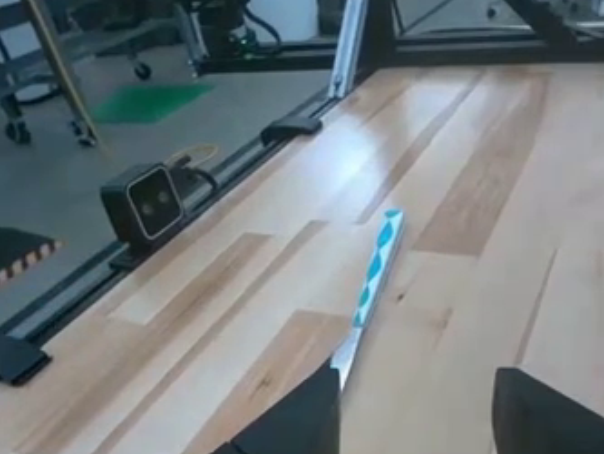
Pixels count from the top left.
Q1. fingertips to the white-and-teal striped handle under 50 cm? Write 1 for yes and 0 for no.
A1. 1

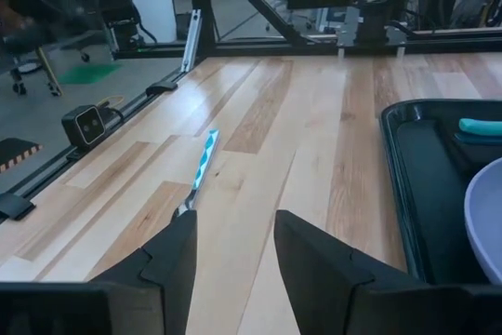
Q2. fingertips to the white-and-teal striped handle @ [213, 134] under 20 cm? Write 1 for yes and 0 for no.
A2. 0

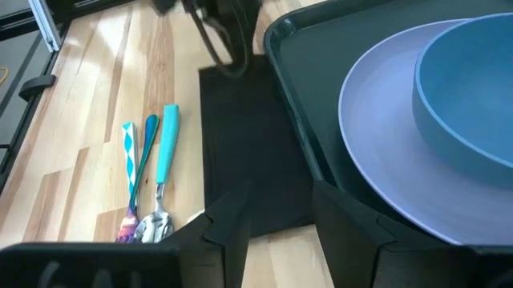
Q3. fingertips to the plain teal handle @ [171, 110] under 10 cm? Write 1 for yes and 0 for no.
A3. 0

